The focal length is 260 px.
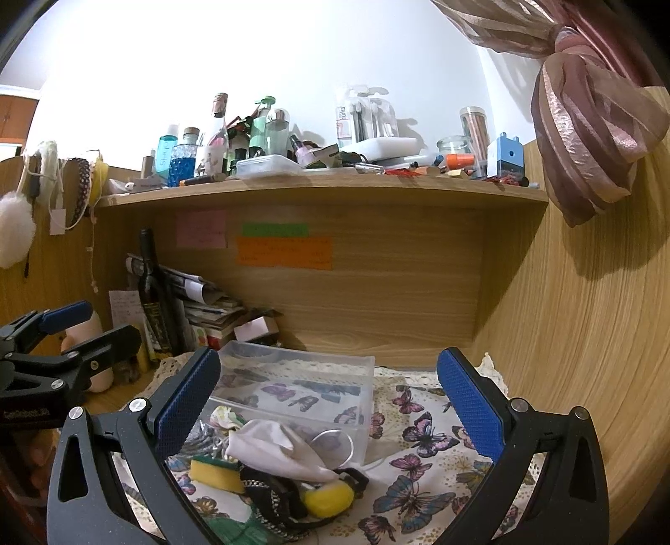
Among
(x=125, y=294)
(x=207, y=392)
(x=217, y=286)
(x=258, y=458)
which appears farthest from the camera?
(x=217, y=286)

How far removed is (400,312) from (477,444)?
0.46m

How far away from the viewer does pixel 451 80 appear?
1.369 feet

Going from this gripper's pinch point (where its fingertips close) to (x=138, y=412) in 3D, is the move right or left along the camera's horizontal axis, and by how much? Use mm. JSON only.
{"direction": "left", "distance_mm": 61}

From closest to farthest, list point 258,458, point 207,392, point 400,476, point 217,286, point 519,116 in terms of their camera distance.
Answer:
point 207,392
point 258,458
point 400,476
point 519,116
point 217,286

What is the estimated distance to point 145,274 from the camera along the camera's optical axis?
1.274 ft

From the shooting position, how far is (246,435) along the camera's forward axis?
0.20 m

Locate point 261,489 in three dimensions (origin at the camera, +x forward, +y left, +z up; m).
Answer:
(0.171, 0.061, -0.191)

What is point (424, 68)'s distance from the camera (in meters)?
0.42

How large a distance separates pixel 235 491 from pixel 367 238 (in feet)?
1.53

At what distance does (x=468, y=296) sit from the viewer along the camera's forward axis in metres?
0.49

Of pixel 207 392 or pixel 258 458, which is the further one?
pixel 258 458

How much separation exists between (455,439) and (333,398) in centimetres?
21.0

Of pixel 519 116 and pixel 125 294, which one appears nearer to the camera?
pixel 519 116

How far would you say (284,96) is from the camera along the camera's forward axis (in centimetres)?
48.4

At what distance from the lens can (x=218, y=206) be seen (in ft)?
1.72

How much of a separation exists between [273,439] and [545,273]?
39.2cm

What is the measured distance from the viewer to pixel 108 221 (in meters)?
0.39

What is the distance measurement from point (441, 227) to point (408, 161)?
0.21 metres

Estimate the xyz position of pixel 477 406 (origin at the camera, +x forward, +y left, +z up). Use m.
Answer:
(0.071, -0.052, -0.044)

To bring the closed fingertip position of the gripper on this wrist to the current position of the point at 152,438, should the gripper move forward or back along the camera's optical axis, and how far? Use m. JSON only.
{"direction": "back", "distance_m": 0.077}

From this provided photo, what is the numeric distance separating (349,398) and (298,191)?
13.15 inches

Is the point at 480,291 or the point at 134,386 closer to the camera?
the point at 134,386

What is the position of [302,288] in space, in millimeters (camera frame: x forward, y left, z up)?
(539, 53, -21)

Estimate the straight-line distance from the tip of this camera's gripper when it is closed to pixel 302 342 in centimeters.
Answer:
44.7

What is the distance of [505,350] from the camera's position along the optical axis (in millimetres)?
349

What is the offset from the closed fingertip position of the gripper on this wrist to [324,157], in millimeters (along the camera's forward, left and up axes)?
(142, 6, 173)
